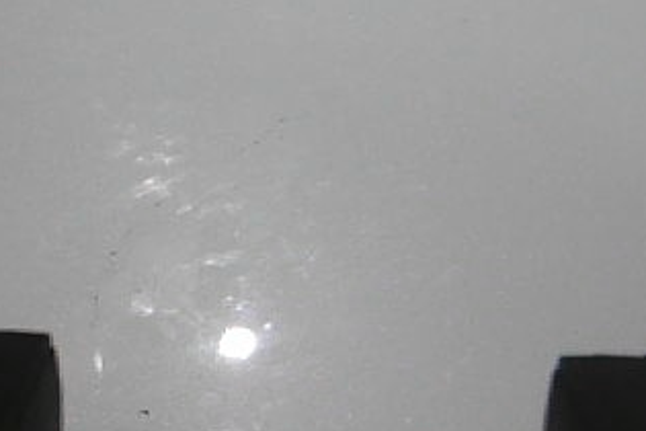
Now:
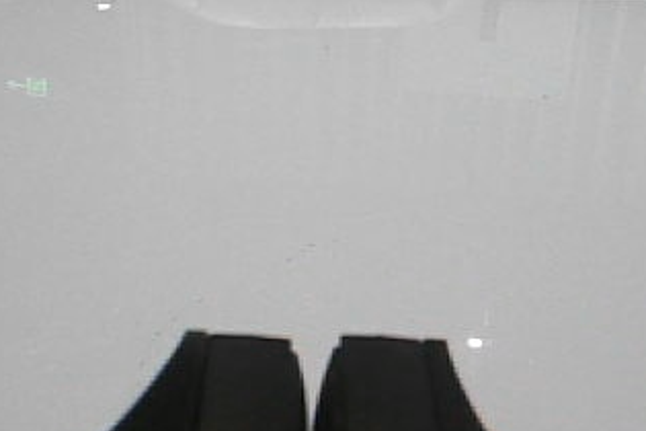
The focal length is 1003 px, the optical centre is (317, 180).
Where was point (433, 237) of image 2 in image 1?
[417, 109]
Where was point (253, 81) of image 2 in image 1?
out of view
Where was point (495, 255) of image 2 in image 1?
[482, 139]
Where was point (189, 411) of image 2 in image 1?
on the gripper
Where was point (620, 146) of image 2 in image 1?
out of view
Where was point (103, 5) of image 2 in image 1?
out of view
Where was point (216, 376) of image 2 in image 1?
on the gripper
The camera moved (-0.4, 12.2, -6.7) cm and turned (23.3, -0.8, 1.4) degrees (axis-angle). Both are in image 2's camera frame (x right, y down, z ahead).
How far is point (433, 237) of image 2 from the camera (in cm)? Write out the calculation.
In image 1: (417, 109)
Lens distortion: small
With the camera's turn undone = (417, 109) rotated by (-23.3, 0.8, -1.4) degrees = (441, 528)
Shift in y = 528 − 237 = 291 px
Pixels from centre = 528 − 180 = 348 px
Depth = (focal length × move down − pixels from centre × move ahead) ÷ shift = (1003 × 12.2 − 348 × (-6.7)) ÷ 291 = (12236.6 − (-2331.6)) ÷ 291 = 14568.2 ÷ 291 = 50.1 cm
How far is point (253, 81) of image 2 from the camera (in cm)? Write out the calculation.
In image 1: out of view, so can't triangulate
Depth by eye ≈ 69.0 cm
